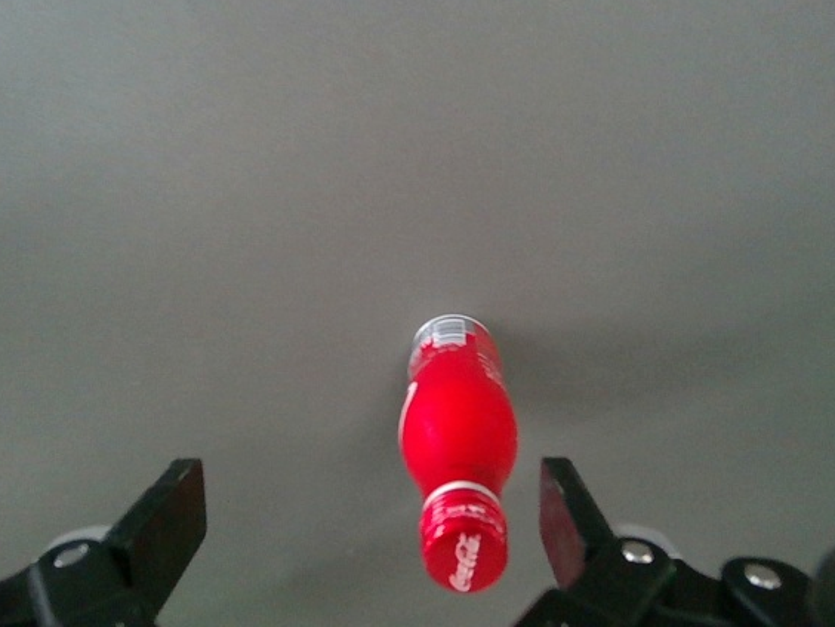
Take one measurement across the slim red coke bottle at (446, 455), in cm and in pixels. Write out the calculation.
True size ≈ 4.3 cm
Opposite edges: (405, 464), (516, 442)
Size in the image = √((516 - 405)² + (464 - 442)²) = 113 px
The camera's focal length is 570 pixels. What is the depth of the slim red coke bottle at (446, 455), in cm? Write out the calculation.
Depth = focal length × true size / size in the image = 570 × 4.3 / 113 = 21.7 cm
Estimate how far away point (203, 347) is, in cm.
35.4
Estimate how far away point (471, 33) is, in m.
0.312
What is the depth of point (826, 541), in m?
0.370
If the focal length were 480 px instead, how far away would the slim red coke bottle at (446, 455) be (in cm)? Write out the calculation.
Depth = focal length × true size / size in the image = 480 × 4.3 / 113 = 18.3 cm
